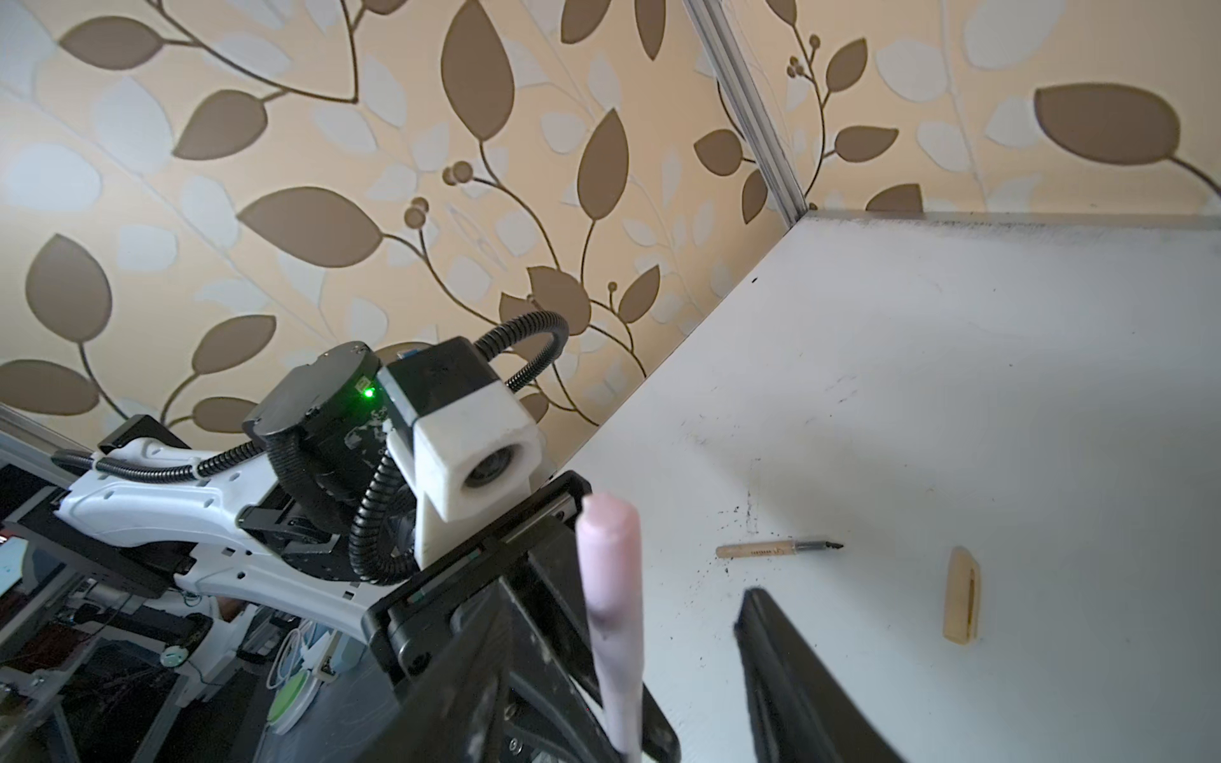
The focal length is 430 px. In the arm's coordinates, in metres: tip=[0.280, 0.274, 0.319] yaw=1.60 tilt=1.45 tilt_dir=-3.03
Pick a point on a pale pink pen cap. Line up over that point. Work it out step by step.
Pale pink pen cap: pixel (625, 687)
Spot straight below the gripper: (621, 614)
Offset right in the image ~ -0.016 m
Offset up in the image ~ -0.002 m
Image right, in the arm's axes = (cos(yaw), sin(yaw)) = (cos(1.60), sin(1.60)) = (-0.029, 1.000)
Image up, in the arm's axes = (-sin(yaw), cos(yaw)) = (-1.000, -0.029)
Move = offset right * image right + offset up * image up = -0.016 * (-0.029, 1.000) + (-0.002) * (-1.000, -0.029) = (0.002, -0.016) m
New position = tip + move = (0.280, 0.274) + (0.002, -0.016) = (0.282, 0.258) m
Length of the move = sqrt(0.002**2 + (-0.016)**2) = 0.016 m
Lined up to begin with (within 0.02 m)? 0.016 < 0.02, so yes
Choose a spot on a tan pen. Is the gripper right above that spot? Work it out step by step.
Tan pen: pixel (782, 547)
Spot straight below the gripper: (621, 614)
Offset right in the image ~ -0.021 m (measured in the arm's xy plane; from this camera angle, the point appears right of the landing spot)
Offset up in the image ~ 0.193 m
Image right, in the arm's axes = (cos(yaw), sin(yaw)) = (cos(1.60), sin(1.60)) = (-0.029, 1.000)
Image up, in the arm's axes = (-sin(yaw), cos(yaw)) = (-1.000, -0.029)
Move = offset right * image right + offset up * image up = -0.021 * (-0.029, 1.000) + 0.193 * (-1.000, -0.029) = (-0.192, -0.027) m
New position = tip + move = (0.280, 0.274) + (-0.192, -0.027) = (0.088, 0.247) m
Length of the move = sqrt((-0.192)**2 + (-0.027)**2) = 0.194 m
Lined up (within 0.02 m)? 0.194 >= 0.02, so no
